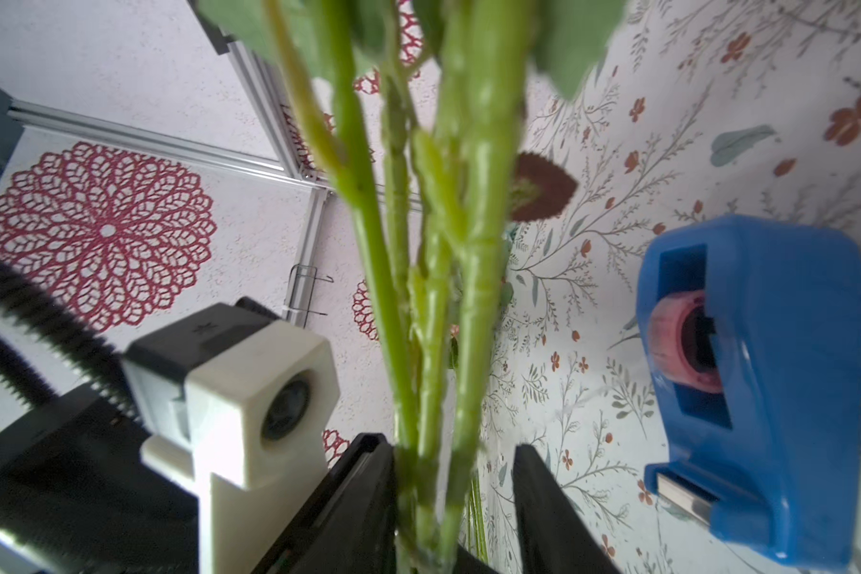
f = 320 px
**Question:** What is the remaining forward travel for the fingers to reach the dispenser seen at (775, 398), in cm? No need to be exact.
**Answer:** Approximately 2 cm.

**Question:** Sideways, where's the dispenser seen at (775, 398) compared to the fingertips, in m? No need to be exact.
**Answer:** It comes to 0.11 m to the right.

